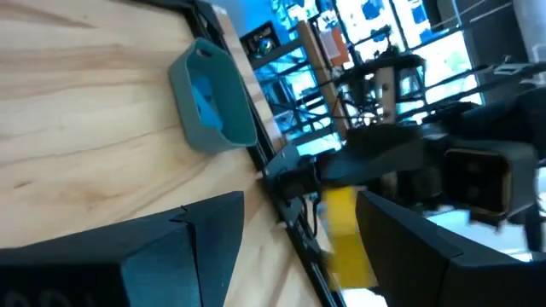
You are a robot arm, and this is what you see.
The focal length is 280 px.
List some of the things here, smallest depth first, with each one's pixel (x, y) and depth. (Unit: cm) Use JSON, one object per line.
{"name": "blue object", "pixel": [208, 117], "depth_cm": 40.0}
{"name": "teal plastic bin", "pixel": [212, 102], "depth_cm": 44.3}
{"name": "blue object", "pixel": [419, 14], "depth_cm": 386.1}

